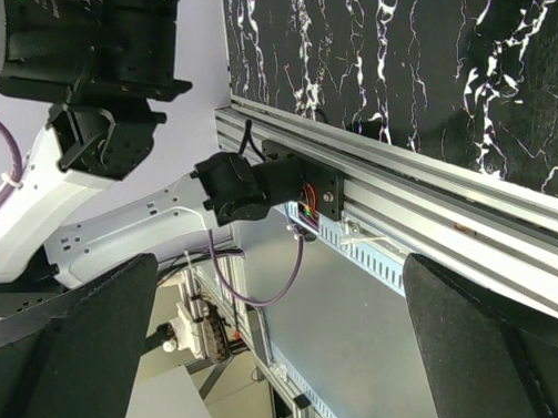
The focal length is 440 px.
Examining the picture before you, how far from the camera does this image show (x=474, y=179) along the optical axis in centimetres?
37.1

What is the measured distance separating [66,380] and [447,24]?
37.0cm

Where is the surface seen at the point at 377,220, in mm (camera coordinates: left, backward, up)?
(-113, -499, -13)

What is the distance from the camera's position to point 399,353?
1.743ft

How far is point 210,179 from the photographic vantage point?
542 mm

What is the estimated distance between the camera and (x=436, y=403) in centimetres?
11.8

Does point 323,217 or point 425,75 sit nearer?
point 425,75

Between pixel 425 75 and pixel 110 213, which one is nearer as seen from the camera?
pixel 425 75

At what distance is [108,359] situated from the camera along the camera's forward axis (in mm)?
108

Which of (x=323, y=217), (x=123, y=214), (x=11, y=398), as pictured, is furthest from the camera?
(x=323, y=217)

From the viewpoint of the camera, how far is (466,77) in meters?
0.35

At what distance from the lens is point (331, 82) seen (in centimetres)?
50.8

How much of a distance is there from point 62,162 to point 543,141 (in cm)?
37.1

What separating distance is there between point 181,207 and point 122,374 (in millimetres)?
416

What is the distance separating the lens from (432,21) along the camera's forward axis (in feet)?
1.20

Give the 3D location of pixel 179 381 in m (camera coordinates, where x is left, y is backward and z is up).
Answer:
(0.639, -2.787, -1.107)

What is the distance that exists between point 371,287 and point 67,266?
35.5 centimetres

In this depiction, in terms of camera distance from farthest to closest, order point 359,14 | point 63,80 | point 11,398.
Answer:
point 359,14 > point 63,80 > point 11,398

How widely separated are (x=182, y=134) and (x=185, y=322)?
0.87 meters

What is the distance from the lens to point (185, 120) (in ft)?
2.73

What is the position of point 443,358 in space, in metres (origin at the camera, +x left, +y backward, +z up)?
(-0.043, -0.112, -0.039)

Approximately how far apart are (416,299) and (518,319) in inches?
1.91

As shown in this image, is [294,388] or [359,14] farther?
[294,388]
